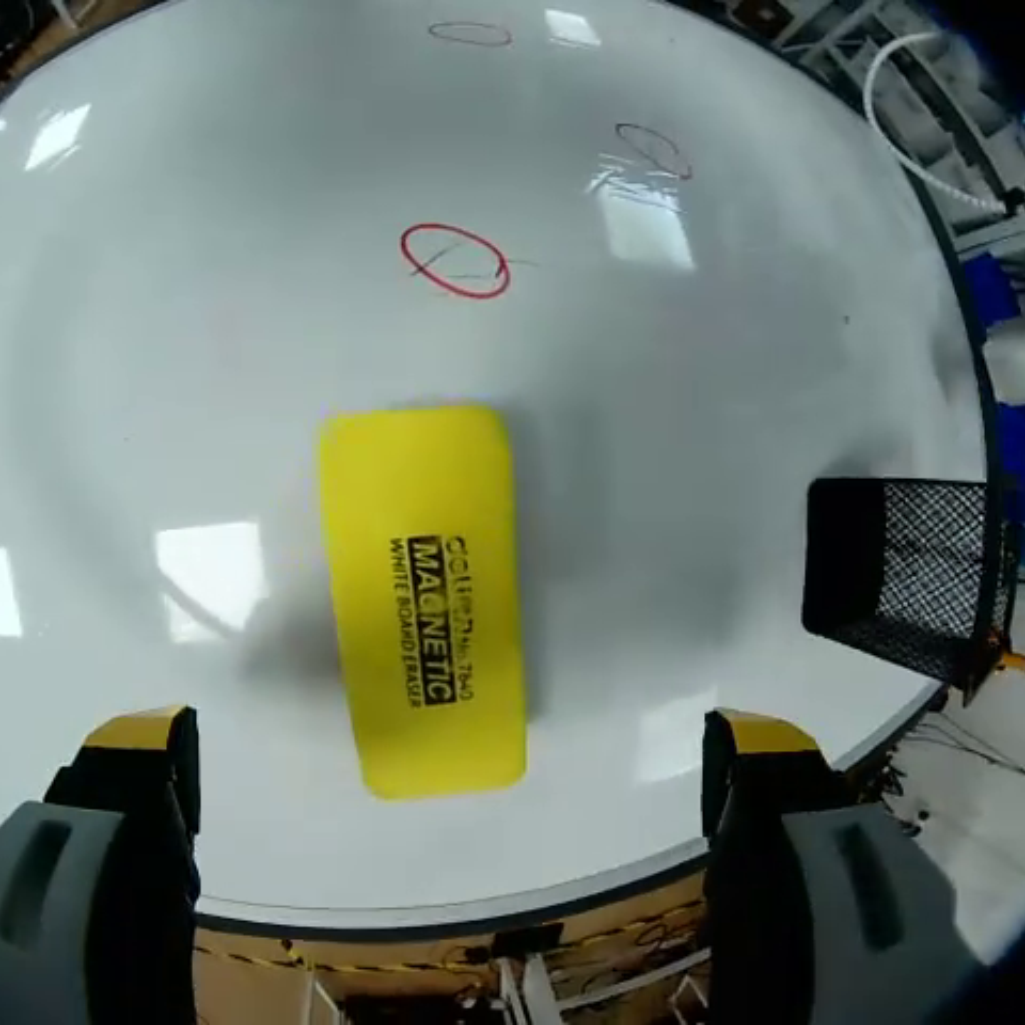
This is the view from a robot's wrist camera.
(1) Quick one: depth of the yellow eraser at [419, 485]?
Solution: Looks like 11.0 centimeters.
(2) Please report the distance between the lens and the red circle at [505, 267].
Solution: I'd estimate 13.5 centimeters.
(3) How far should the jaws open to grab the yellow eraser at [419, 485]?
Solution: Close to 4.7 centimeters.
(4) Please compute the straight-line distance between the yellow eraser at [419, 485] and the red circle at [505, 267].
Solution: roughly 8.6 centimeters
